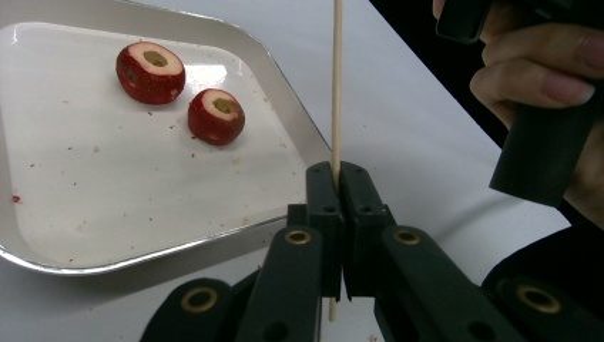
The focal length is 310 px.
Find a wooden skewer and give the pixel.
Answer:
(336, 86)

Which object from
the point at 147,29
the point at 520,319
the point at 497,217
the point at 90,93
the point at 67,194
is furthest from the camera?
the point at 497,217

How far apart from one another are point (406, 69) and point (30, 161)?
401 mm

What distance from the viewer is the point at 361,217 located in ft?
0.241

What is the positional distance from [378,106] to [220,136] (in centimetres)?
19.0

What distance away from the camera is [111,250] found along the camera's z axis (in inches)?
4.43

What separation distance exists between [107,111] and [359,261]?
13.6 cm

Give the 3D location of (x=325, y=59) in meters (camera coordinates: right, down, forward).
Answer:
(0.023, -0.110, 0.304)

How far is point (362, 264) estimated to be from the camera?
7.5cm

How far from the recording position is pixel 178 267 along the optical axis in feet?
0.405

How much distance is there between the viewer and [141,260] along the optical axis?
101 mm

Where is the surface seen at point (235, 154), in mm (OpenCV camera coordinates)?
(-36, -9, 169)

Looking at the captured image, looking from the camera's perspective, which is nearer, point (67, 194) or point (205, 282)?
point (205, 282)

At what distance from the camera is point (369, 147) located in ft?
0.812

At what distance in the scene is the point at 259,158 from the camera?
176mm

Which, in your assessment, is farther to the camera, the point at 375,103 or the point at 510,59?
the point at 375,103

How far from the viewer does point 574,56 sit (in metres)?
0.101

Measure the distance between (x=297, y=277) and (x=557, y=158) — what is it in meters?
0.113
